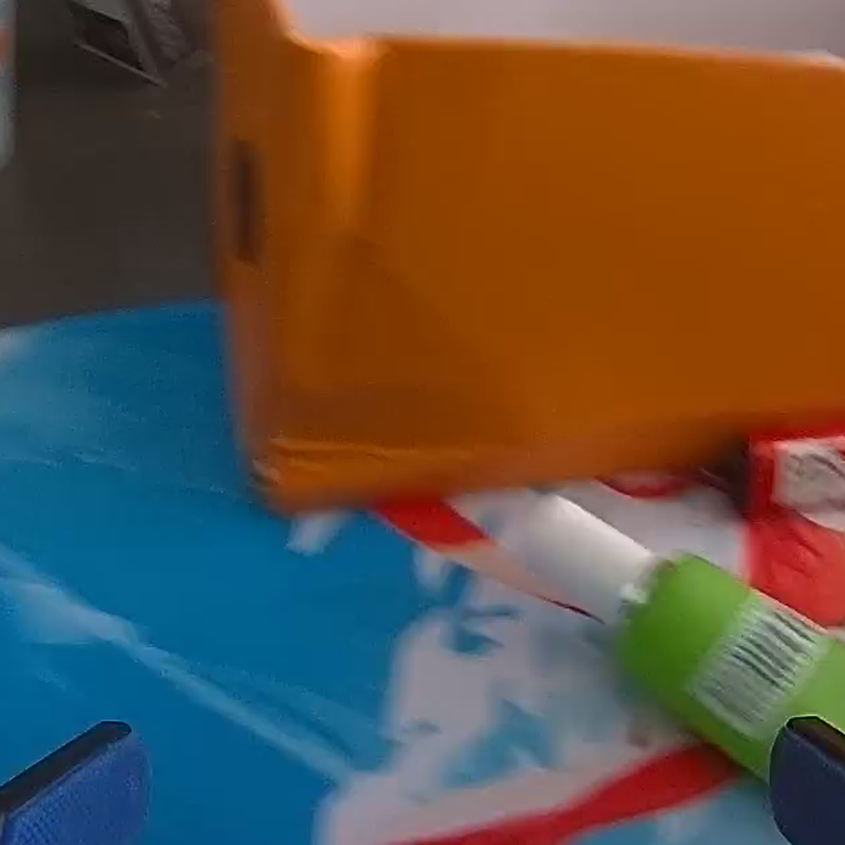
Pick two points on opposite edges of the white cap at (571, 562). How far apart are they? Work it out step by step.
Real span ≈ 1.8 cm
Endpoints: (553, 594), (598, 518)
Span in the image = √((598 − 553)² + (594 − 518)²) = 88 px
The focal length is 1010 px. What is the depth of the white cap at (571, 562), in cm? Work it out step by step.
Depth = focal length × real span ÷ span in the image = 1010 × 1.8 ÷ 88 = 20.7 cm
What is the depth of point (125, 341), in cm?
25.2
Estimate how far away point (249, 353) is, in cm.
21.4
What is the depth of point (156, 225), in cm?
29.9
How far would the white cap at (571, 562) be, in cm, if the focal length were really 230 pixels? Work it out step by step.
Depth = focal length × real span ÷ span in the image = 230 × 1.8 ÷ 88 = 4.7 cm
